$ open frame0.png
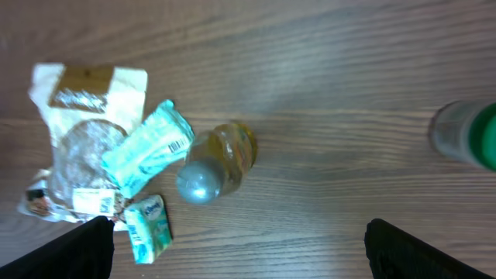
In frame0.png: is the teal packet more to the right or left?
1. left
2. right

1

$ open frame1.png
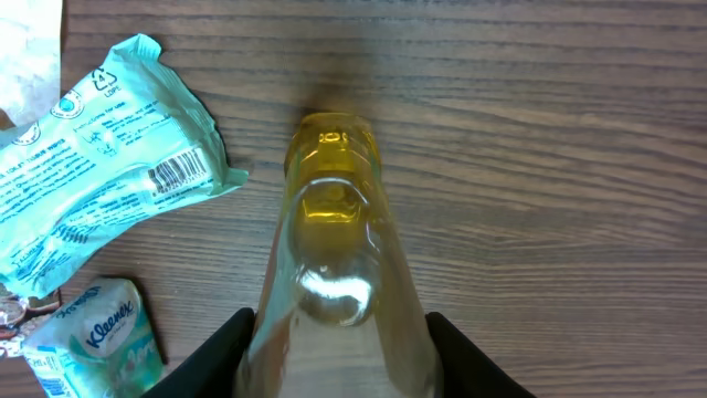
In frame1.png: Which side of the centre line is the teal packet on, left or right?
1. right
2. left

2

